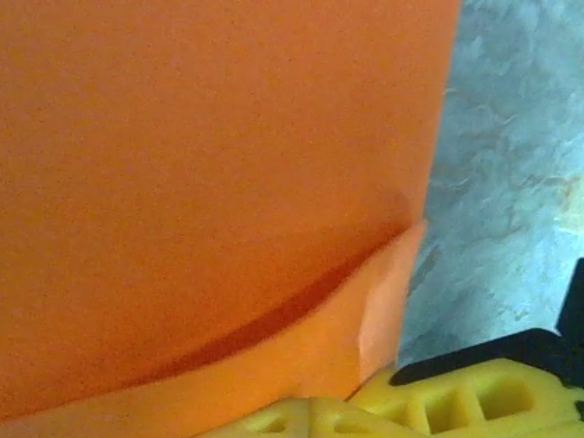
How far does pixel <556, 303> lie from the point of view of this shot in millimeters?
235
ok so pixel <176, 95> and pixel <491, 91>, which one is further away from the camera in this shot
pixel <491, 91>
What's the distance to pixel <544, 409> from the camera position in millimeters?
102
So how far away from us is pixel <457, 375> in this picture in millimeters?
116
